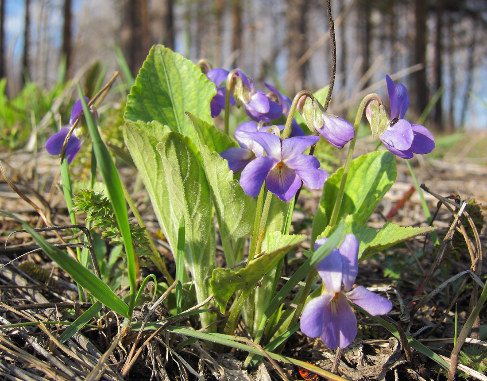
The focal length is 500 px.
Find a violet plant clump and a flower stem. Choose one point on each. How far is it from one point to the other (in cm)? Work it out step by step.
Violet plant clump: pixel (251, 197), depth ≈ 9.9 cm
Flower stem: pixel (349, 157), depth ≈ 9.1 cm
Offset in the image plane ≈ 1.9 cm
Depth offset = 9.9 − 9.1 = 0.8 cm
Total distance = √(offset in the image plane² + depth offset²) = √(1.9² + 0.8²) = 2.1 cm
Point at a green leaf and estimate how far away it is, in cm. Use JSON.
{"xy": [188, 205], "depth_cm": 9.7}
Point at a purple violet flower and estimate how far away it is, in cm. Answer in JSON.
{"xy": [335, 301], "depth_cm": 8.3}
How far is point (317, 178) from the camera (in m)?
0.08
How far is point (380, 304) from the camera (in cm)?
8.0
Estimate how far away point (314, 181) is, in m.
0.08
